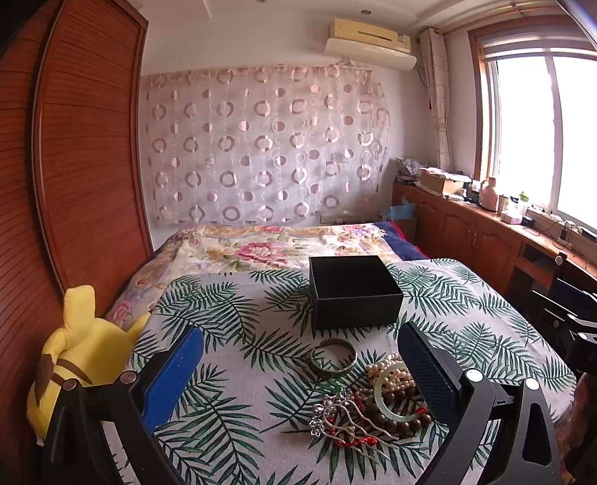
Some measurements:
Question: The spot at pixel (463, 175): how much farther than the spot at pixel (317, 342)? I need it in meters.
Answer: approximately 1.43 meters

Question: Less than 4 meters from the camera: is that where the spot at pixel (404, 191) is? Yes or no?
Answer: yes

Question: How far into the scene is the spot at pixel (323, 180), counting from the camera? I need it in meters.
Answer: approximately 2.20 meters

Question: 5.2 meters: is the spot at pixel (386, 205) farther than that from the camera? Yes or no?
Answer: no

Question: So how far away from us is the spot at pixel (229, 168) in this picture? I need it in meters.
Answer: approximately 2.03 meters

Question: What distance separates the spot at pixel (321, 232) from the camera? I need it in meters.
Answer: approximately 1.52 meters

